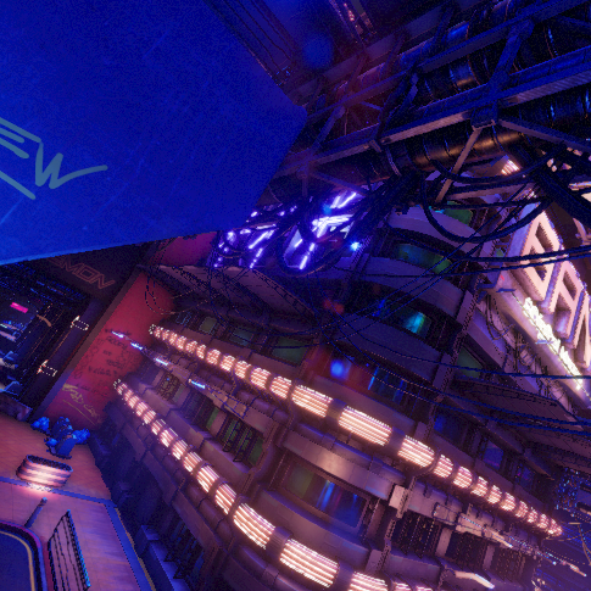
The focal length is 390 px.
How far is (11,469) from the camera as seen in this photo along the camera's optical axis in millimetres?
21126

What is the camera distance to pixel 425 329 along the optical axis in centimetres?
1678

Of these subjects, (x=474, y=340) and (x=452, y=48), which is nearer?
(x=452, y=48)

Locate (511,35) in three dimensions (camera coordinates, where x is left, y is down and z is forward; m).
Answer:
(-3.88, -4.67, 6.46)

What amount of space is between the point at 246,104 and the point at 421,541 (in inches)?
716

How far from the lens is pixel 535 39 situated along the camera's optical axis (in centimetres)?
712

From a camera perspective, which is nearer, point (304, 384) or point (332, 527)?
point (332, 527)

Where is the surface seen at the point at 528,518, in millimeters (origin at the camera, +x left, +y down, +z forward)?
(-12301, 11689, 19986)

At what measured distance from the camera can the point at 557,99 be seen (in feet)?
18.3

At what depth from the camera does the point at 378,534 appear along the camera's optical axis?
14725 mm

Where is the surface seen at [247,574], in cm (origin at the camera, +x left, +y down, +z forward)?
(155, 958, 1414)

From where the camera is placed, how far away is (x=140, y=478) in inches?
916

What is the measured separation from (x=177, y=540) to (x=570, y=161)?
2065cm

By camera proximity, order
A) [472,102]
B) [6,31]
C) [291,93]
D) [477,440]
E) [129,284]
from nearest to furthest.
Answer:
1. [6,31]
2. [472,102]
3. [291,93]
4. [477,440]
5. [129,284]

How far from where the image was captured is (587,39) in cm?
663

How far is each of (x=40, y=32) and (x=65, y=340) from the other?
30.5 m

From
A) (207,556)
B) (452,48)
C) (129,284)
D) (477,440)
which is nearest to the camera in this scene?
(452,48)

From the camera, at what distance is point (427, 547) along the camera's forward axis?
57.6ft

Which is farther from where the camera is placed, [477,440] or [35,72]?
[477,440]

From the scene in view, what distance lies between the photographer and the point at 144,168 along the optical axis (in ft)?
19.8

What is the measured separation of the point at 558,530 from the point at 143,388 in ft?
92.2

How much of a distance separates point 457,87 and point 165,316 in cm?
2927

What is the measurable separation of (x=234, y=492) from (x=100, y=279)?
22715mm
